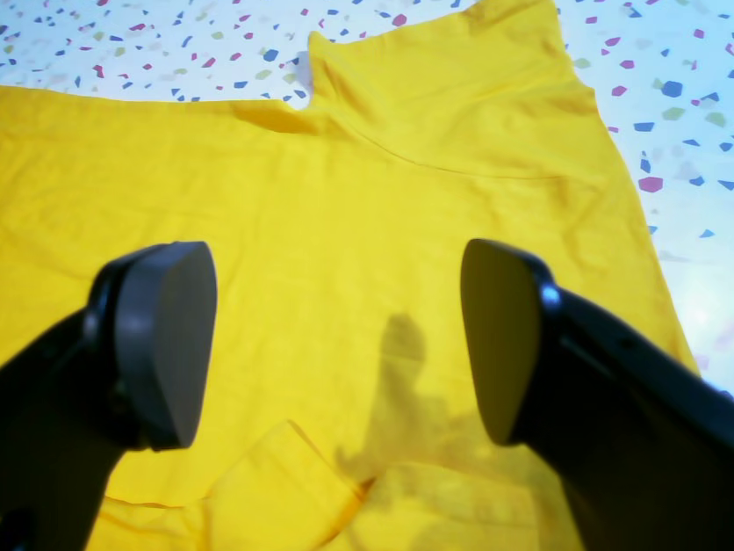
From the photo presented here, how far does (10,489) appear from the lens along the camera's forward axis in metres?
0.057

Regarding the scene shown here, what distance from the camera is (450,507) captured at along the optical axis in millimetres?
258

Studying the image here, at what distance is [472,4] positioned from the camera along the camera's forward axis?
0.398 meters

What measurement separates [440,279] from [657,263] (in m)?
0.128

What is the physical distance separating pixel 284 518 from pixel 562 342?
239 mm

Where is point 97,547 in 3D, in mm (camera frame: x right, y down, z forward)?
(-156, 158, 263)

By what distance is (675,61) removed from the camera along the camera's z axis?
357 mm

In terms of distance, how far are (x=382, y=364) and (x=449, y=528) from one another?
95 mm

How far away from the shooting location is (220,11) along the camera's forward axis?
431mm

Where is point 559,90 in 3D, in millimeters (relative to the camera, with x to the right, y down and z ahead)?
(137, -132, 357)

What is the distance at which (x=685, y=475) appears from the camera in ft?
0.194

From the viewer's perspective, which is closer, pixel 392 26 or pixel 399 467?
pixel 399 467

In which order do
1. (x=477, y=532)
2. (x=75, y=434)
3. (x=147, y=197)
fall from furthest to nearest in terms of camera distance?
(x=147, y=197) → (x=477, y=532) → (x=75, y=434)

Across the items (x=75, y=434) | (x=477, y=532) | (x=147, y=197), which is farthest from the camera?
(x=147, y=197)

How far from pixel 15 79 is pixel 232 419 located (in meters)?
0.391

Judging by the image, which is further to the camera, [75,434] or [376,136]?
[376,136]

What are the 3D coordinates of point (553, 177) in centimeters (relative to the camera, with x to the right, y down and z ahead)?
(12.3, -6.5, 33.1)

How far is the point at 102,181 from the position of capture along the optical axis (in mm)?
368

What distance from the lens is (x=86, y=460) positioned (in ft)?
0.240

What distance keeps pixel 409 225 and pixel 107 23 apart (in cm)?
36.1

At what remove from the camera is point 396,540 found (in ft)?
0.822

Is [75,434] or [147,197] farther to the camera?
[147,197]

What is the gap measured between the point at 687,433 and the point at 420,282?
255 mm
